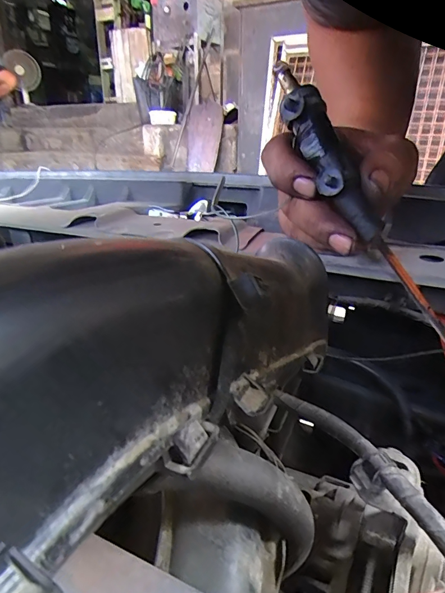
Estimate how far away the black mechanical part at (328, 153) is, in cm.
23.8
